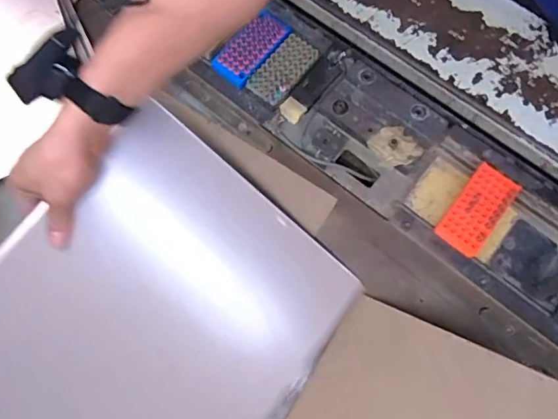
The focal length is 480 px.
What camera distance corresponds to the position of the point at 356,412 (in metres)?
0.63

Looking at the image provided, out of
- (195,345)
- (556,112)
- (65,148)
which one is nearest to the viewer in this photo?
(65,148)

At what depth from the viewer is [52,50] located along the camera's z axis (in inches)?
15.24

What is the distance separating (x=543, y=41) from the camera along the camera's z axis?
60.4 centimetres

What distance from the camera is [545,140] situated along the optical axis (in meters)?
0.57

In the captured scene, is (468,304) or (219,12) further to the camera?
(468,304)

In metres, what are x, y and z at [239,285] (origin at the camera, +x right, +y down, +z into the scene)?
(-0.056, 0.104, 0.695)

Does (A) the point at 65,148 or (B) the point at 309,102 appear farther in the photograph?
(B) the point at 309,102

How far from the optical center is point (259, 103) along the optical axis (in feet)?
2.12

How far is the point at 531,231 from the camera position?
635 mm

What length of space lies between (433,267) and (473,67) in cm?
25.5

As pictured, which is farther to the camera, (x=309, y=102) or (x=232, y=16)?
(x=309, y=102)

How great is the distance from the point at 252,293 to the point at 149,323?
14.4cm

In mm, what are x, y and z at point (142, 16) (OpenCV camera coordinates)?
(-107, -152, 364)

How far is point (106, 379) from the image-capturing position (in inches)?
23.54

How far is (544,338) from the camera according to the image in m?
0.58

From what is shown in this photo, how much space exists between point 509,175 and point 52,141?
540 mm

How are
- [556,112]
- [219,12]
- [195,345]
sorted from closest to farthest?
[219,12] < [556,112] < [195,345]

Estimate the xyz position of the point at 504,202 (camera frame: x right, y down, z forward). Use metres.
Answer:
(0.277, -0.011, 0.600)

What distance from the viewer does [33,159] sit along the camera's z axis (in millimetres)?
432

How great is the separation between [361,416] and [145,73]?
479 mm

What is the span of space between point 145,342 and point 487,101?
0.53 metres

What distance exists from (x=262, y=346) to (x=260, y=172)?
0.24 meters
